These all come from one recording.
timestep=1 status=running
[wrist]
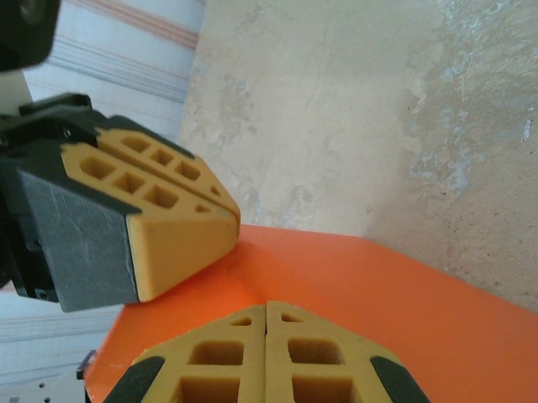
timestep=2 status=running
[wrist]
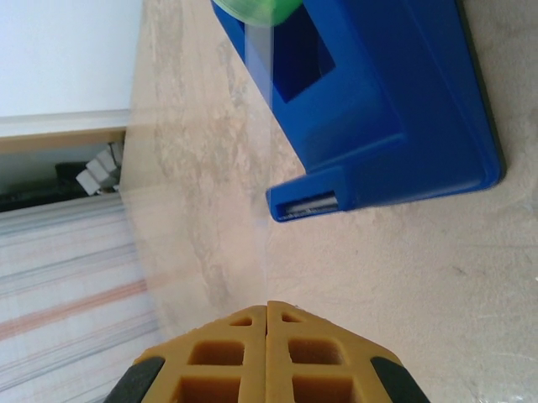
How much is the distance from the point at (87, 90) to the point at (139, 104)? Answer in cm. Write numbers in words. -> Sixteen centimetres.
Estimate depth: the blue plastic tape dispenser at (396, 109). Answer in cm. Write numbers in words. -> Nine centimetres.
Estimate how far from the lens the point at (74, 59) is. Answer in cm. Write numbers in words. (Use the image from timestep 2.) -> Fifty-two centimetres.
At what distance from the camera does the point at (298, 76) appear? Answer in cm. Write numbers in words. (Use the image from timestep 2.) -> Twelve centimetres.
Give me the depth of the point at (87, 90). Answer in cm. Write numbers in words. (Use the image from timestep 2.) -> Sixty centimetres.
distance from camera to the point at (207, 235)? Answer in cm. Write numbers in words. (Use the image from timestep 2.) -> Thirty-nine centimetres.
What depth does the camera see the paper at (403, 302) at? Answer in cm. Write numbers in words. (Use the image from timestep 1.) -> Fourteen centimetres.
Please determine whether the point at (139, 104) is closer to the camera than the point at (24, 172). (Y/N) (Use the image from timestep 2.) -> Y.
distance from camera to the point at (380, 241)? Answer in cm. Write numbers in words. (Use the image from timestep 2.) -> Seventeen centimetres.
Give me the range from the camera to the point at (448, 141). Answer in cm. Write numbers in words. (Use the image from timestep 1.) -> Twenty-two centimetres.
